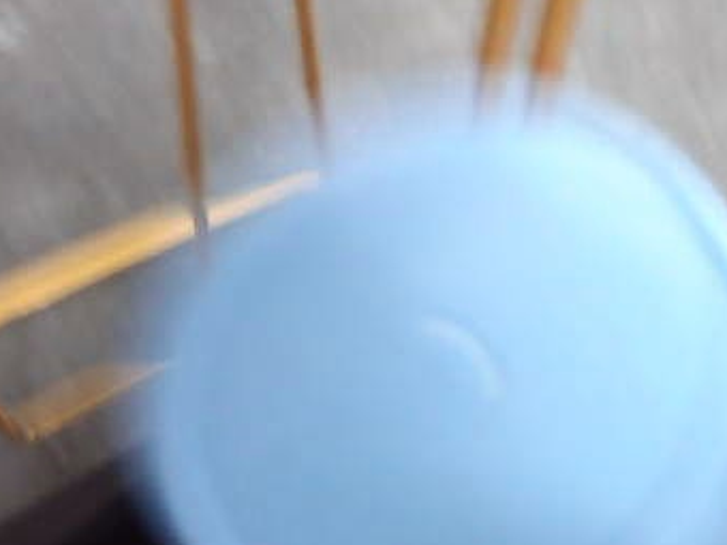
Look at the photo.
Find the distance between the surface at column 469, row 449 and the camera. I'd estimate 8.4 cm.
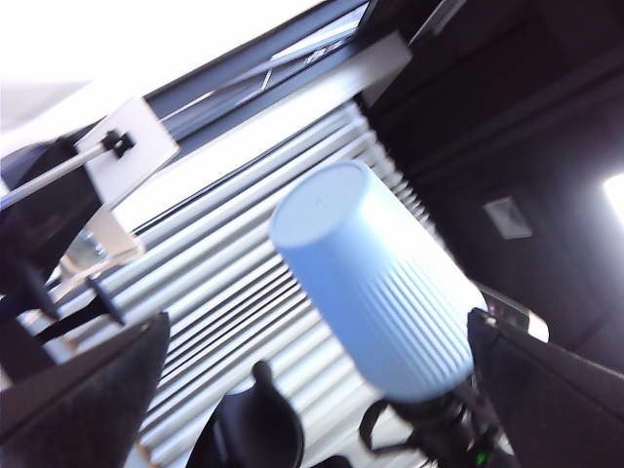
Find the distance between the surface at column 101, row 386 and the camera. I'd estimate 9.6 cm.
